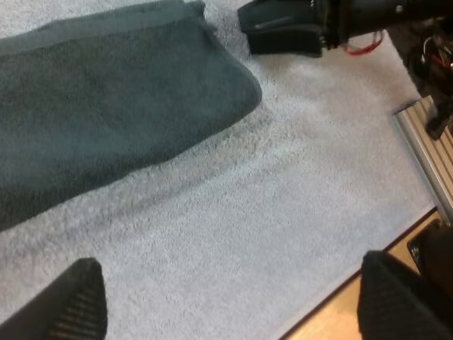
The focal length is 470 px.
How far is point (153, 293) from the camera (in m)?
0.364
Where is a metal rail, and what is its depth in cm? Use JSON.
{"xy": [425, 144], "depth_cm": 59.5}
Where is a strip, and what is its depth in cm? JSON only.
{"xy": [85, 112], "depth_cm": 37.8}
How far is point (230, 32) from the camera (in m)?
0.494
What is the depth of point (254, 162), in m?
0.457
